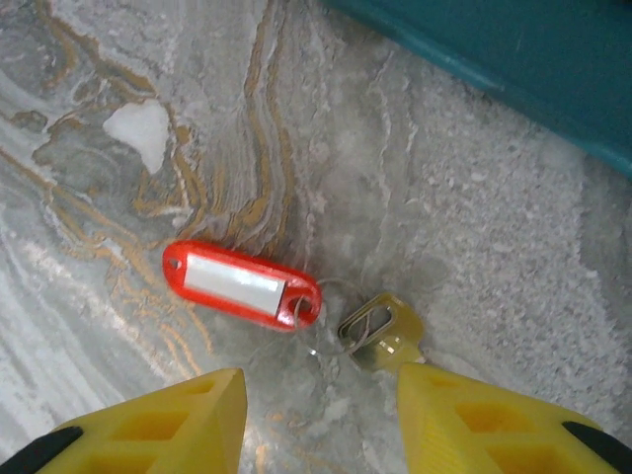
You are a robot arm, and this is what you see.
the brass-coloured key at x=380, y=331 range from camera = 119 millimetres
depth of pixel x=121, y=280 = 119 millimetres
the red key tag at x=241, y=284 depth value = 113 millimetres
pixel x=276, y=167 depth estimate = 116 millimetres
depth reading for pixel x=310, y=284 = 112 millimetres
